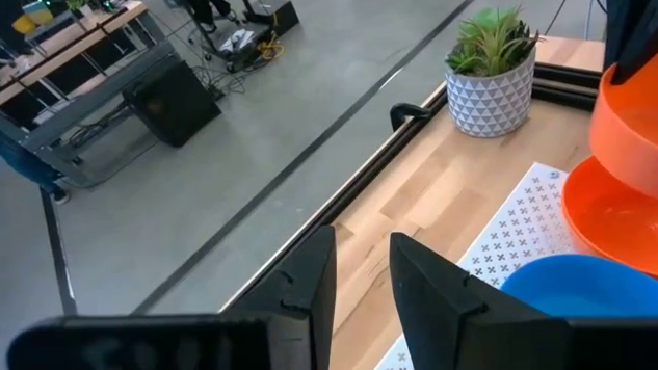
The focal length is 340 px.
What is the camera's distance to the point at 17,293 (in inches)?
84.62

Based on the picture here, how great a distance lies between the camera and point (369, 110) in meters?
2.133

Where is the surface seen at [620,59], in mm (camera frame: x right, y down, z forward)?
(205, -88, 233)

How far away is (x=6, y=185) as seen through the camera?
126.72 inches

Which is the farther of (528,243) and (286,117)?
(286,117)

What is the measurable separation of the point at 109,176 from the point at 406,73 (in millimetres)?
2421

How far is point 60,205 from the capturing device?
265.0 centimetres

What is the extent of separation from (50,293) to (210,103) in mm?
1618

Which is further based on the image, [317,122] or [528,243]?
[317,122]

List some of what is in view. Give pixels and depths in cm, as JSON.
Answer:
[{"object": "green plant", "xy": [492, 71], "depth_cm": 49.1}]

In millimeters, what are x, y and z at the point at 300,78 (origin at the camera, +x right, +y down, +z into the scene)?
(-221, -843, 2669)

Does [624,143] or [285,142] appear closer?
[624,143]

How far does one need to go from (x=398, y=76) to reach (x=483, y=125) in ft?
6.091

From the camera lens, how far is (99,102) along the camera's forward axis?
95.36 inches

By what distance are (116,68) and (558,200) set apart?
2924 millimetres

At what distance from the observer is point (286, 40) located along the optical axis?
125.55 inches

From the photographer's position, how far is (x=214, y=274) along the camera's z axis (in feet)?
5.564

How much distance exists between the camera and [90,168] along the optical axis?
9.356 ft
